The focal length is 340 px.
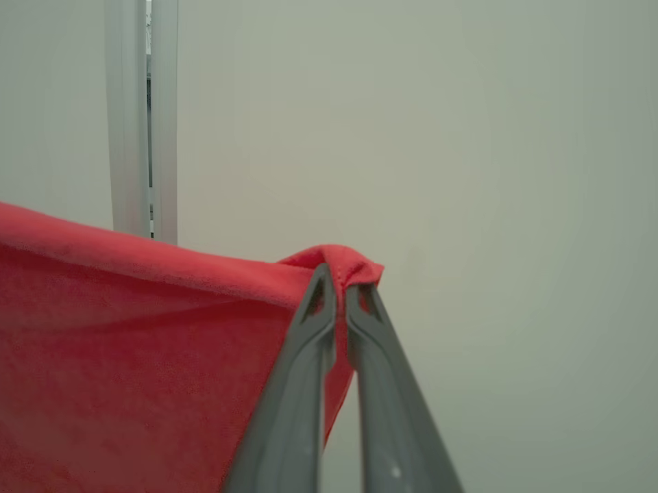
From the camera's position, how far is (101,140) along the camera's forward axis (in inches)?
15.72

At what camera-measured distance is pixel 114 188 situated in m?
0.41

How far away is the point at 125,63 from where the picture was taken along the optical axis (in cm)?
38.5

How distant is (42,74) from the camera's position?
1.262 feet

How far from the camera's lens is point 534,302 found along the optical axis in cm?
44.3

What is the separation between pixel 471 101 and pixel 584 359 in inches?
15.12

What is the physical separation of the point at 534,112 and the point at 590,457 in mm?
515

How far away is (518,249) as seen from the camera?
427 millimetres

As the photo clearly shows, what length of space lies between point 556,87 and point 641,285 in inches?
11.43

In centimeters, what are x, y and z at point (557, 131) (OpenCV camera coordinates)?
(26.8, -13.5, 39.0)

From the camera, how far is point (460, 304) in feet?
1.45

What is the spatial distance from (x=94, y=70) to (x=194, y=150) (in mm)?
147

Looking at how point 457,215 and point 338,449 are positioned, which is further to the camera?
point 338,449

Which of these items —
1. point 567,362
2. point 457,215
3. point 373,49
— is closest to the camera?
point 373,49

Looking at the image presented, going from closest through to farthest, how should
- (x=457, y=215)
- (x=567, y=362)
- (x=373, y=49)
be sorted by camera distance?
1. (x=373, y=49)
2. (x=457, y=215)
3. (x=567, y=362)

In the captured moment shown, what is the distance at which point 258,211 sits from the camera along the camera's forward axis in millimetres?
416

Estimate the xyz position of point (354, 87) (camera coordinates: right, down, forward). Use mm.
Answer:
(30, -182, 384)

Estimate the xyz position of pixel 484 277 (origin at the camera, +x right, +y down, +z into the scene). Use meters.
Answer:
(0.200, 0.040, 0.435)

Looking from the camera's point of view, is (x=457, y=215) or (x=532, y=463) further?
(x=532, y=463)

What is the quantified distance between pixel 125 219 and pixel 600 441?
0.74m

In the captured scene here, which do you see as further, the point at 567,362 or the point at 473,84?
the point at 567,362

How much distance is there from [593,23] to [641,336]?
0.41 meters

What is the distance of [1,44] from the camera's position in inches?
14.83
